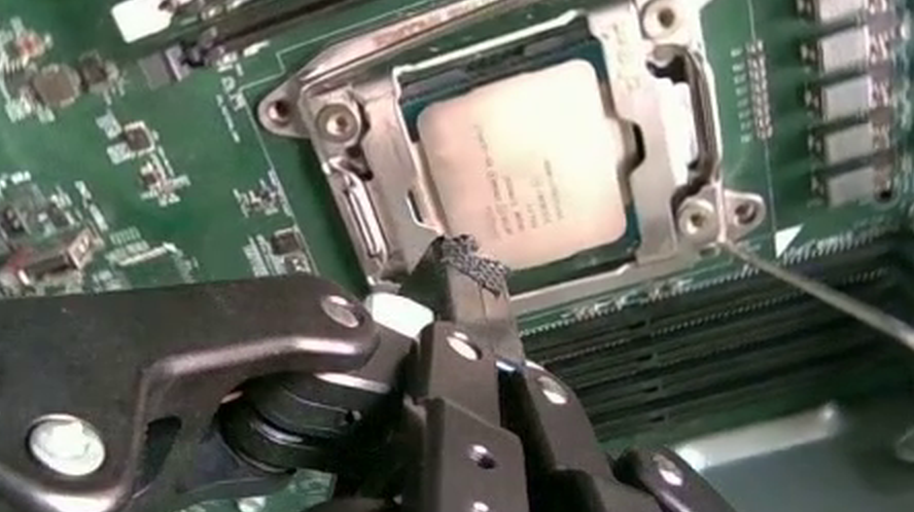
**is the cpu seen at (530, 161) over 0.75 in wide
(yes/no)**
yes

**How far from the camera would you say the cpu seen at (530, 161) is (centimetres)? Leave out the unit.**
17.6

